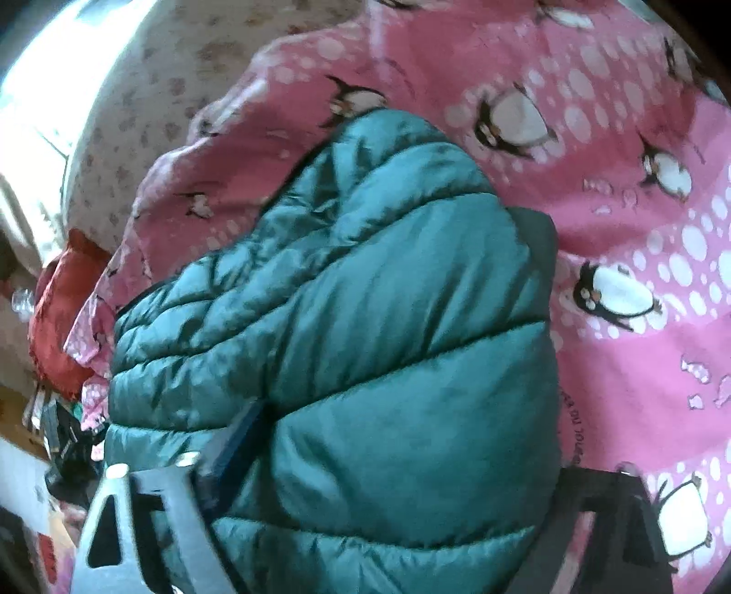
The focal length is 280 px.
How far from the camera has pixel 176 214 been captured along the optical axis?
0.811ft

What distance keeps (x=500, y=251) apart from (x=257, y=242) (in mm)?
139

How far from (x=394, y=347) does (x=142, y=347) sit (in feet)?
0.587

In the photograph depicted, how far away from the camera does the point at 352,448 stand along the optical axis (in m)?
0.072

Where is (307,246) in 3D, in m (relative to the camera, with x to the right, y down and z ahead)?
(-0.025, -0.032, 0.112)

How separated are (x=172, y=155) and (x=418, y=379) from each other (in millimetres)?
294

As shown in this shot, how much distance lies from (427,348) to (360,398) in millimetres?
24

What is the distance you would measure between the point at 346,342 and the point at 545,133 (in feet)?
0.572

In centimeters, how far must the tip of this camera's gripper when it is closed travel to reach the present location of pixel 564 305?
11.7

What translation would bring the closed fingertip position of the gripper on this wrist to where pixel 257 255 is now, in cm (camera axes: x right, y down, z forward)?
(-6.6, -7.7, 2.5)

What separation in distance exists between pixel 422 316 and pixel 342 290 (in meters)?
0.028

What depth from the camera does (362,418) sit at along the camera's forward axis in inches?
2.92

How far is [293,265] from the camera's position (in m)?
0.108

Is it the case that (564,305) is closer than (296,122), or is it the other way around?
(564,305)

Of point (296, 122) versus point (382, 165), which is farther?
point (296, 122)

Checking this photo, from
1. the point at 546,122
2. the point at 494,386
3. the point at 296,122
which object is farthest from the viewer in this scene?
the point at 296,122

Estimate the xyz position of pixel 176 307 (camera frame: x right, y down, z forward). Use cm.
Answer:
(-13.0, -1.1, 15.9)

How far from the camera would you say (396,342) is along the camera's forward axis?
0.077m

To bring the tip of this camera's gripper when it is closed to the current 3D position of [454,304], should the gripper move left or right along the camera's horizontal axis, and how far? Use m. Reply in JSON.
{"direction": "right", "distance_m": 0.021}

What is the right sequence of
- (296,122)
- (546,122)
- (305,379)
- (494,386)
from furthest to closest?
(296,122)
(546,122)
(305,379)
(494,386)

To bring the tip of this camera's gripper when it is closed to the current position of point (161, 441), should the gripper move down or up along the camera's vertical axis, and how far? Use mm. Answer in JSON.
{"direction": "down", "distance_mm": 25}

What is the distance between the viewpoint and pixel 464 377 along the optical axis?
0.215ft

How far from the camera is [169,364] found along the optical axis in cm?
13.0

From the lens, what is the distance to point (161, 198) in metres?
0.219

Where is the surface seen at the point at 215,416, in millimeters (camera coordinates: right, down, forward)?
(-70, 42, 111)

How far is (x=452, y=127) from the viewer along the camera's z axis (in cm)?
14.4
